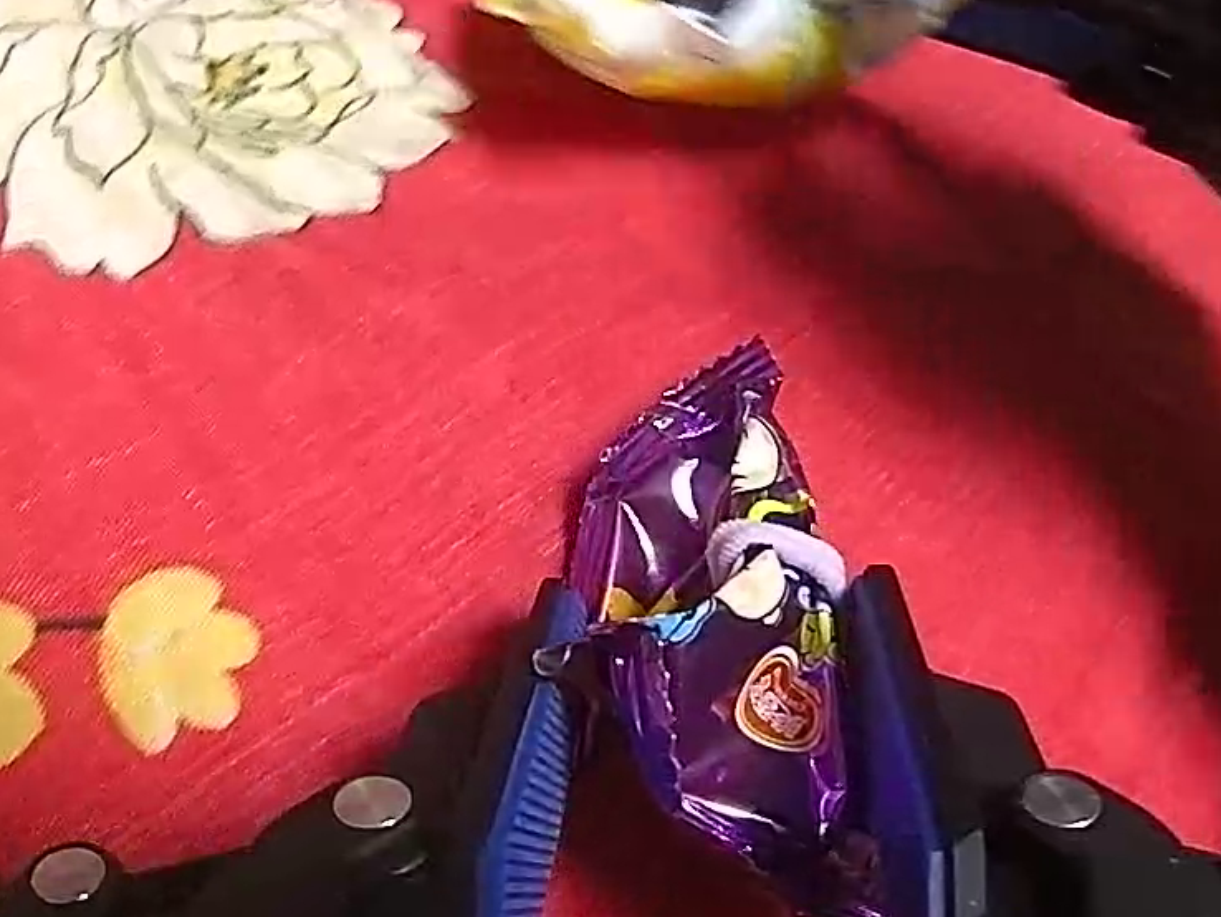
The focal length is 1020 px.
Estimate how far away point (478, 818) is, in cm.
7.6
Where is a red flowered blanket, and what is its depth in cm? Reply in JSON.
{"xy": [10, 330], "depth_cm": 12.6}
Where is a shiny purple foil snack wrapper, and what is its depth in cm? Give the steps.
Position in the image: (708, 585)
Opposite edges: (552, 675), (835, 639)
Apparent size = sqrt((835 - 552)^2 + (675 - 639)^2) = 285 px
True size ≈ 3.1 cm
Distance from the camera = focal length * true size / apparent size = 1020 * 3.1 / 285 = 11.1 cm
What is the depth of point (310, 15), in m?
0.202
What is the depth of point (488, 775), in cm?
8.2
